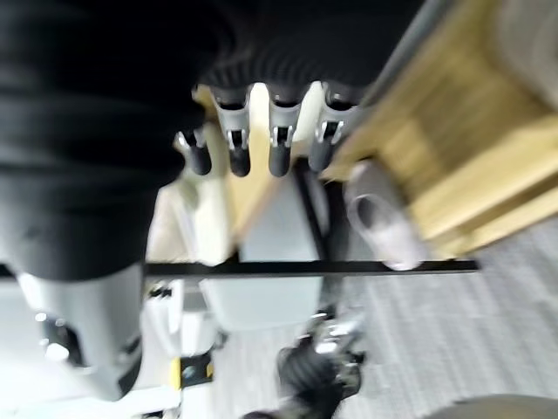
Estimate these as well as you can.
Tell me the distance from the viewpoint to the point at (374,80). A rough figure will do. 86 millimetres
What is the direct line distance between the point at (431,386) and the point at (392,19)? A rough figure will do. 1075 millimetres
In this picture, how far from the camera is the point at (392,19)? A rough figure will do. 63 millimetres
I'd like the distance from the camera to the point at (513,272). A rough figure will do. 652 millimetres
please estimate depth for the point at (371,375)
A rough figure will do. 1082 millimetres
